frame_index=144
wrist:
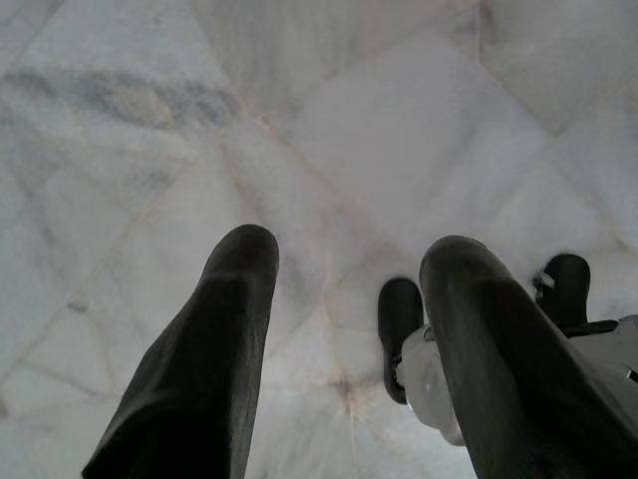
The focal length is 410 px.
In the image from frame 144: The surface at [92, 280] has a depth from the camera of 68cm.
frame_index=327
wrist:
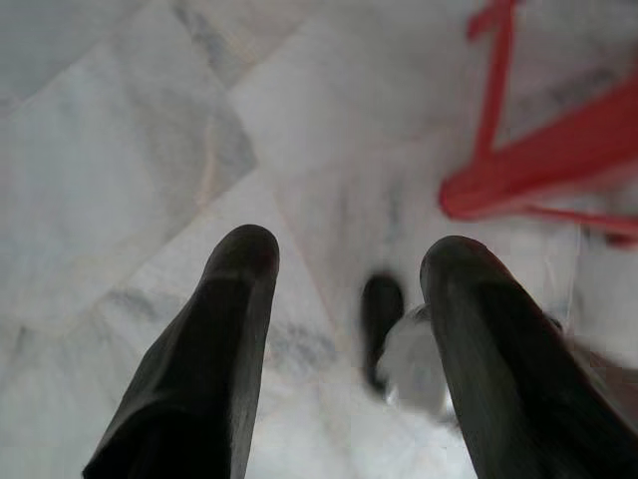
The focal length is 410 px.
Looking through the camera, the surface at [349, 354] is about 66cm away.
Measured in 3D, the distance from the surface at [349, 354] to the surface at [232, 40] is 56cm.
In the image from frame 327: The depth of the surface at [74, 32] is 73cm.
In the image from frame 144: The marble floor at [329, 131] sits 64cm from the camera.
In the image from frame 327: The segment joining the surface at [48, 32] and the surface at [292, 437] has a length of 85cm.
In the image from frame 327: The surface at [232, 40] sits 69cm from the camera.
